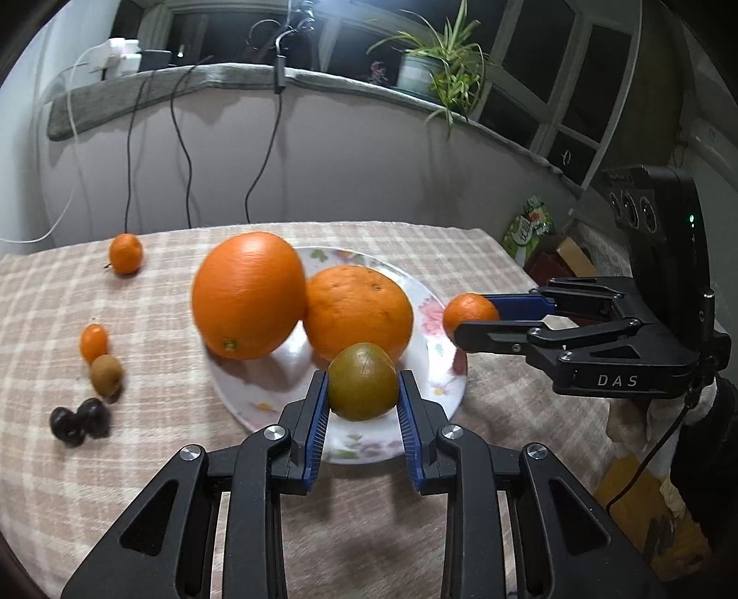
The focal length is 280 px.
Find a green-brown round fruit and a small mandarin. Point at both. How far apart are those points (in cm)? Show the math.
Green-brown round fruit: at (362, 381), depth ≈ 10.4 cm
Small mandarin: at (468, 314), depth ≈ 16.2 cm
Offset across the image ≈ 6.8 cm
Depth offset = 16.2 − 10.4 = 5.8 cm
Total distance = √(offset across the image² + depth offset²) = √(6.8² + 5.8²) = 8.9 cm
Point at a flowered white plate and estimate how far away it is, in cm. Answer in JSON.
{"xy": [433, 322], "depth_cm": 21.7}
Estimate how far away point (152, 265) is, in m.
0.216
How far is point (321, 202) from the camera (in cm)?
51.9
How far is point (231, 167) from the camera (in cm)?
39.6
